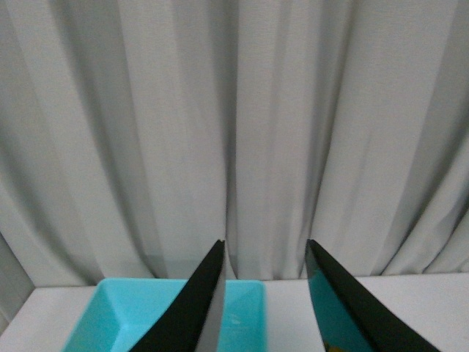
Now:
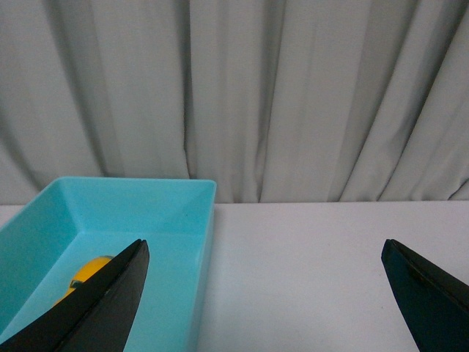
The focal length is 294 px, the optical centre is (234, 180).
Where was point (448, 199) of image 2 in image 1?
out of view
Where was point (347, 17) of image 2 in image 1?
[401, 117]
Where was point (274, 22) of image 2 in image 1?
[321, 120]
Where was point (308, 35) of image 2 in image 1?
[359, 137]
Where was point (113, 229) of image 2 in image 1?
hidden
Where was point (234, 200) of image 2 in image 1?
[271, 275]
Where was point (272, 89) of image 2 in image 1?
[316, 179]
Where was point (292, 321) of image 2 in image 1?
out of view
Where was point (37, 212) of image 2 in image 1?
[81, 321]
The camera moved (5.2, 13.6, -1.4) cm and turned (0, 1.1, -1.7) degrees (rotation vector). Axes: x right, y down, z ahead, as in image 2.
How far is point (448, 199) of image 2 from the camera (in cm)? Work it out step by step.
Same point in image 1: out of view, so can't triangulate
Estimated depth ≈ 56.7 cm
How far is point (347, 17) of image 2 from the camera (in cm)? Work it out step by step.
Same point in image 1: (401, 117)
Lens distortion: small
Without the rotation = (401, 117) rotated by (0, -1.1, 1.7) degrees = (395, 123)
Disparity in y = 123 - 17 = 106 px
Pixels from centre = 123 - 180 = -57 px
Depth = (focal length · move down - pixels from centre · move ahead) / disparity = (294 · 13.6 - (-57) · (-1.4)) / 106 = (3998.4 - 79.8) / 106 = 3918.6 / 106 = 37.0 cm
